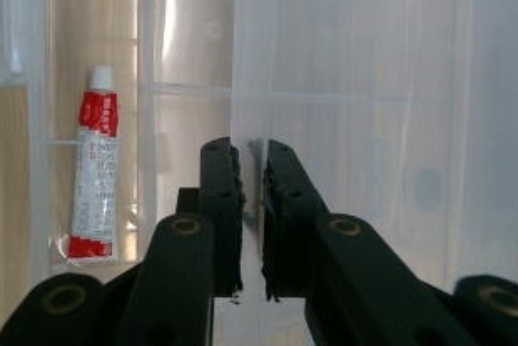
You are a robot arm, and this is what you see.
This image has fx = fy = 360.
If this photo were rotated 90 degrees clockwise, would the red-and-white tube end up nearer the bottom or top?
top
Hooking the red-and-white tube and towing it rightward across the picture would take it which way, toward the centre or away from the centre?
toward the centre
